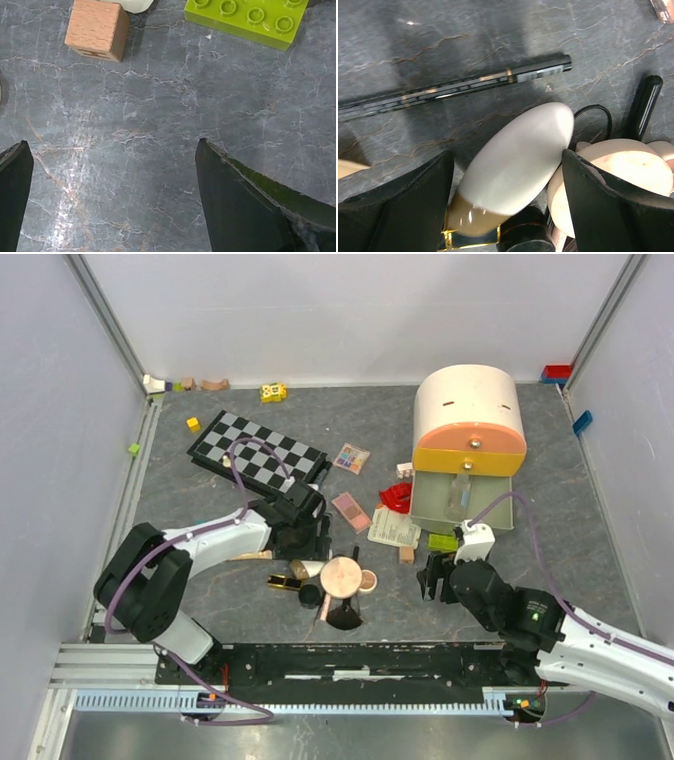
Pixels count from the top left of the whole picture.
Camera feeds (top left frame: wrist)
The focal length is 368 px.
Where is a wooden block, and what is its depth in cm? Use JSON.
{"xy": [97, 29], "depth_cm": 21.7}
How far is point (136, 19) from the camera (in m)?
0.24
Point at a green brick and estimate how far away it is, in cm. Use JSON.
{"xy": [247, 4], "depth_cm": 20.8}
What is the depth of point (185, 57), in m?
0.23
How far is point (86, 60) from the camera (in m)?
0.25
